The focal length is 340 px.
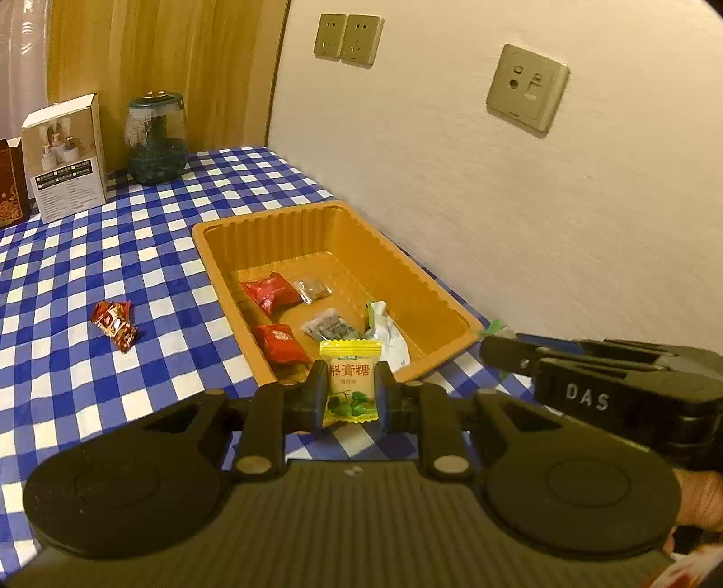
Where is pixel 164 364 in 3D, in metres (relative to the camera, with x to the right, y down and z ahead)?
(-0.182, 0.077, 0.287)

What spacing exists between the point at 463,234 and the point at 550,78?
23.1cm

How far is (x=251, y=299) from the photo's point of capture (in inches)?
14.75

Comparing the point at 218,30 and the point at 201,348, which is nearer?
the point at 201,348

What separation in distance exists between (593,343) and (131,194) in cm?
66.7

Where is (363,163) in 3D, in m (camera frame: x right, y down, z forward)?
(0.019, -0.201, 0.534)

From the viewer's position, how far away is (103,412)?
229 mm

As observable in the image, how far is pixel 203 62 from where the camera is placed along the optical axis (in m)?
0.527

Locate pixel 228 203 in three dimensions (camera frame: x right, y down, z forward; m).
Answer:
(-0.206, -0.137, 0.528)

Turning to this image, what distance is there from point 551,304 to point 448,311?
0.451 feet

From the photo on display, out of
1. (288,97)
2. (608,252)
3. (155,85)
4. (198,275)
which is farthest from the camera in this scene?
(288,97)

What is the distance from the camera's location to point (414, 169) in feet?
1.500

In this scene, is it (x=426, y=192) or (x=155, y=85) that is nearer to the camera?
(x=426, y=192)

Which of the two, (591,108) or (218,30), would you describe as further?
(218,30)

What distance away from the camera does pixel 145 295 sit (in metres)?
0.345

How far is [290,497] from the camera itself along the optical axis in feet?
0.167

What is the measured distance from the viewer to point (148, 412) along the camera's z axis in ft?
0.803

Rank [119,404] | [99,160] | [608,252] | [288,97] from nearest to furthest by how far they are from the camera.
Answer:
[119,404] → [608,252] → [99,160] → [288,97]

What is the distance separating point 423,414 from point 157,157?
0.605 meters

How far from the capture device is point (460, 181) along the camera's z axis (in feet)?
1.328

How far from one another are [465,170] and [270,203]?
322mm

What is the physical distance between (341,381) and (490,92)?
0.361m

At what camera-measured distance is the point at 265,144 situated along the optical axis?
2.488 feet
